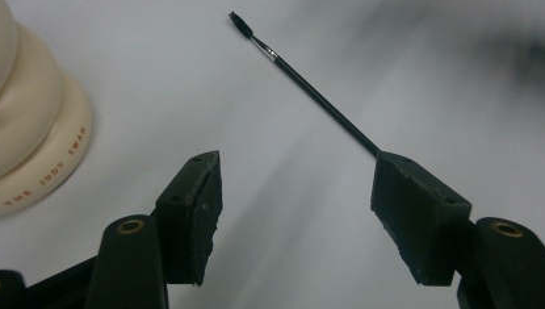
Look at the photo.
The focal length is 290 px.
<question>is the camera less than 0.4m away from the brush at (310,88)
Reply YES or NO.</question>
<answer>YES</answer>
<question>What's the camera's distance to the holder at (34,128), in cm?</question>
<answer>13.1cm</answer>
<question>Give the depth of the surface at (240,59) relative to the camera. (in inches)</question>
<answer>8.7in</answer>
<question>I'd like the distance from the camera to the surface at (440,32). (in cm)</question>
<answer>25.4cm</answer>
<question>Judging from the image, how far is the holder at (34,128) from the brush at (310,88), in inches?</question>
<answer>6.5in</answer>
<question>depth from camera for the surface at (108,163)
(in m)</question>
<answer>0.178m</answer>
